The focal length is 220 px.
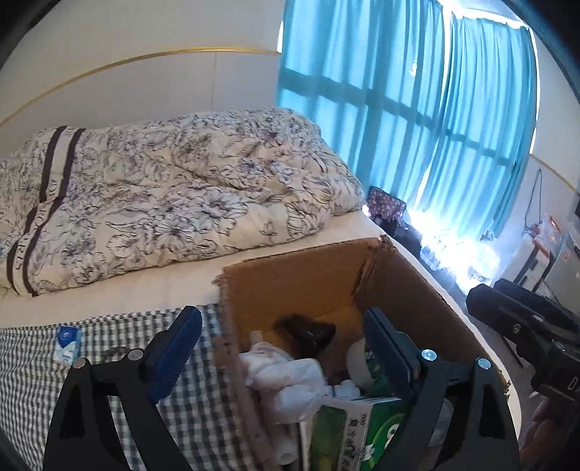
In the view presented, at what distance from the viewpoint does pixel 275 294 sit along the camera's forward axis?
27.1 cm

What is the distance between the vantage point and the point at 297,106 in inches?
44.10

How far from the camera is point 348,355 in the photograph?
0.265 meters

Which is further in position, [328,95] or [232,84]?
[328,95]

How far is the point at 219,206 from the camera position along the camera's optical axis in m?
0.464

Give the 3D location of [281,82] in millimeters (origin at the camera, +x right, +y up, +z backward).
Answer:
(-2, 929, -1002)

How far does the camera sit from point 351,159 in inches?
57.98

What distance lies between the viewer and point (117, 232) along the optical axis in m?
0.375

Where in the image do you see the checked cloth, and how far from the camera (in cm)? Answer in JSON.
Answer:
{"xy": [99, 336], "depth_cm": 27.0}

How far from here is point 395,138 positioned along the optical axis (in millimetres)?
1504

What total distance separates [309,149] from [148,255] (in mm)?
510

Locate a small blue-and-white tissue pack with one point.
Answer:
(66, 342)

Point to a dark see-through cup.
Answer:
(307, 333)

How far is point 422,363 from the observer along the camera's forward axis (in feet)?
0.204

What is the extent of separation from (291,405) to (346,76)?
5.094ft

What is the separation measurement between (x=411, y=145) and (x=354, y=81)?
32.67 inches

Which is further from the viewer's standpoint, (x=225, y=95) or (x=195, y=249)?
(x=225, y=95)

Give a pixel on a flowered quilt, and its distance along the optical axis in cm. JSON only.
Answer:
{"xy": [162, 202], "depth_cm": 46.9}

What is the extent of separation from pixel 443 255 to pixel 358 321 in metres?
1.456

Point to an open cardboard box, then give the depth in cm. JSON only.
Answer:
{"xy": [301, 268], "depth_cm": 26.1}

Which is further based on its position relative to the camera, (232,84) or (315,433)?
(232,84)

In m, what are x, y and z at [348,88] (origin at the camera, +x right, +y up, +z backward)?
(0.421, 1.008, -1.102)
